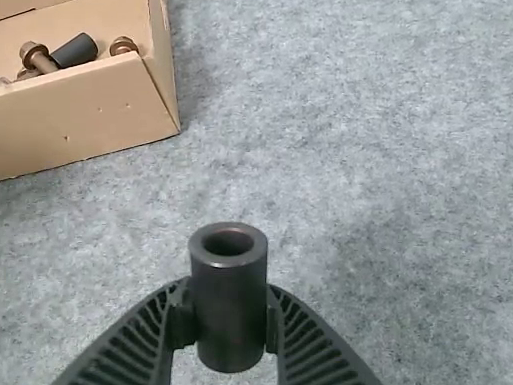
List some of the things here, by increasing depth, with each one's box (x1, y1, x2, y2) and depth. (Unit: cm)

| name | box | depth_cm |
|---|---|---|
| brown metal bolt | [20, 41, 59, 74] | 31.5 |
| brown metal bolt | [109, 36, 139, 56] | 32.9 |

